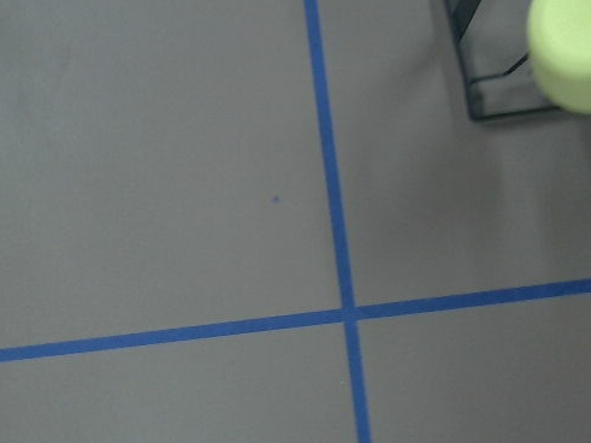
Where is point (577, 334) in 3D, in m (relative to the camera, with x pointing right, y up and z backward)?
(0.200, -0.080, -0.401)

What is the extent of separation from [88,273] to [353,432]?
235mm

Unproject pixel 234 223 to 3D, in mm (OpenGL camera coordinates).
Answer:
(-47, -1, -423)

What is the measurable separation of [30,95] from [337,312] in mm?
295

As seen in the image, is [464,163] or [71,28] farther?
[71,28]

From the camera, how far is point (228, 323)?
1.382 ft

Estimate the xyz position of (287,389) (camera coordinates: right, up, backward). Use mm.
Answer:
(-6, -126, -416)

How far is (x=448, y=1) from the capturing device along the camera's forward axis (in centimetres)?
40.8

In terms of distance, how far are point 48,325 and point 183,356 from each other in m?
0.111

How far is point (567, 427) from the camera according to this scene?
1.311ft

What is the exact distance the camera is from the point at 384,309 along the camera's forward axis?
1.351 ft

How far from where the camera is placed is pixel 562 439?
0.400 metres

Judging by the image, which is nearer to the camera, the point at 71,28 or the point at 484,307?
the point at 484,307

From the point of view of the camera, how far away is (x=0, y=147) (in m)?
0.441

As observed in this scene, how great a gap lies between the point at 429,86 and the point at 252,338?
229 mm

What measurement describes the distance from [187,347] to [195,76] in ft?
0.682

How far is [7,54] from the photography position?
443 millimetres

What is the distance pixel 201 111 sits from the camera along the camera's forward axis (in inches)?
16.86

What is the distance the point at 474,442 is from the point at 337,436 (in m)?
0.099

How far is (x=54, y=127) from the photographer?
0.438 metres
